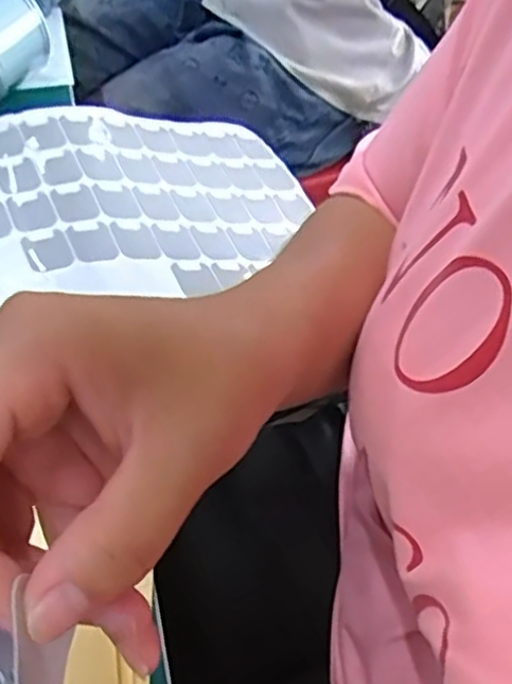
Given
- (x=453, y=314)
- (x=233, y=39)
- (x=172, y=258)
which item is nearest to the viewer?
(x=453, y=314)

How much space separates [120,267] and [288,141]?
53.9 cm

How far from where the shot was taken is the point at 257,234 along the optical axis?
19.38 inches

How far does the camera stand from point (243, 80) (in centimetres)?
87.3

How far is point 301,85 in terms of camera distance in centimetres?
87.2

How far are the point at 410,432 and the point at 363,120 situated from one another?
2.524ft

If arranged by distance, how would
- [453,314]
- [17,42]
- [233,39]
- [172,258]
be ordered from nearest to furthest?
[453,314] → [172,258] → [17,42] → [233,39]

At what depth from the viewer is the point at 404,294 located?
262 millimetres

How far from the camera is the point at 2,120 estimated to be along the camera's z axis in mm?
503

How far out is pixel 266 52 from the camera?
33.71 inches

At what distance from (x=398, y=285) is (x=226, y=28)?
0.71 m

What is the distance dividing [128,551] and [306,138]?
0.82 meters

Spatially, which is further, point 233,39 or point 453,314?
point 233,39

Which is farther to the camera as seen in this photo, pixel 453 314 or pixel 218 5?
pixel 218 5

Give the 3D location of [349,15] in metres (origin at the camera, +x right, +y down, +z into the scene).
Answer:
(0.098, -0.337, 0.871)

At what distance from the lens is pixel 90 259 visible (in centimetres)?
41.8

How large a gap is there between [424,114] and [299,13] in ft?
1.91

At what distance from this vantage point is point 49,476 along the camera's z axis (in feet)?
0.62

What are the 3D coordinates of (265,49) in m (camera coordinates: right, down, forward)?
(0.008, -0.300, 0.856)

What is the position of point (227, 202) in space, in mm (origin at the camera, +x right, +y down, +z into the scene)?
(-20, -88, 511)

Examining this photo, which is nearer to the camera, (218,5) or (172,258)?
(172,258)

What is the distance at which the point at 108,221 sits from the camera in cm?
44.7

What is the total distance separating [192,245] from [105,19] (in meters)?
0.56
